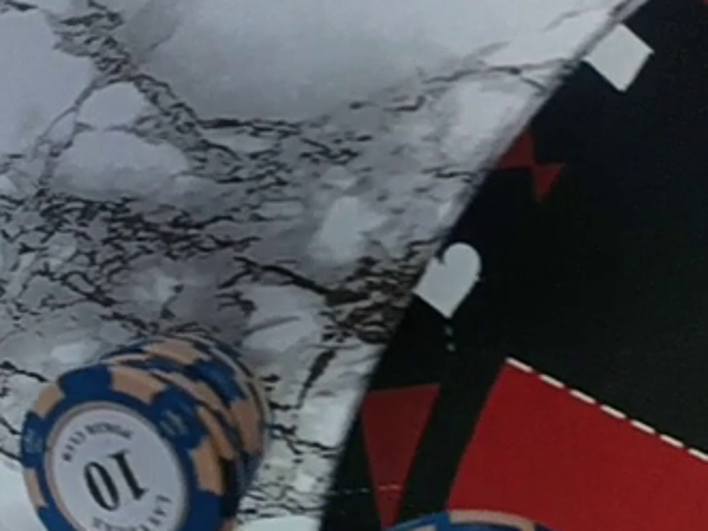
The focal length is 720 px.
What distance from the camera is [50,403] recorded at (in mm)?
119

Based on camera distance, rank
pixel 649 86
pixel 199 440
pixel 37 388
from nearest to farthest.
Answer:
pixel 199 440, pixel 649 86, pixel 37 388

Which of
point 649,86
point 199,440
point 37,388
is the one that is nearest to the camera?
point 199,440

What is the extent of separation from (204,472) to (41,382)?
75 millimetres

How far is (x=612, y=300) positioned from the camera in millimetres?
143

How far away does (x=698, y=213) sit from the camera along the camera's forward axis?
5.44 inches

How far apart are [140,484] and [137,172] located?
72 millimetres

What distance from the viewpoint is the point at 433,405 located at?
150 millimetres

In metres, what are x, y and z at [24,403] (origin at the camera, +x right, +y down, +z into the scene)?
(-0.084, 0.034, 0.169)

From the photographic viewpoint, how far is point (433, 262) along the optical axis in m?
0.15

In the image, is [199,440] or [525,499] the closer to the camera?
[199,440]

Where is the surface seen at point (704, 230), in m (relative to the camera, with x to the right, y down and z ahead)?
(0.073, -0.007, 0.138)

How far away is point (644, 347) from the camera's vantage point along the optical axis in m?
0.14

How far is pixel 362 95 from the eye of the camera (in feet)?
0.49

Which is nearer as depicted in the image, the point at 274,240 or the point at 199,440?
the point at 199,440

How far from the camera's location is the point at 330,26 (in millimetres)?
149

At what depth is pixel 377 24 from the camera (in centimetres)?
14.8

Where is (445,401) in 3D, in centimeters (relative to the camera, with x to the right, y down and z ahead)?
(1.9, 2.9, 15.0)

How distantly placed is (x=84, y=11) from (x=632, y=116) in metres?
0.13

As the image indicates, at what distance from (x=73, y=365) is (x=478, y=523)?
117mm

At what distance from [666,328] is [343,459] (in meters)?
0.07

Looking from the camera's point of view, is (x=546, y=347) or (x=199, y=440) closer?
(x=199, y=440)

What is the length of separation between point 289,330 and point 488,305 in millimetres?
43
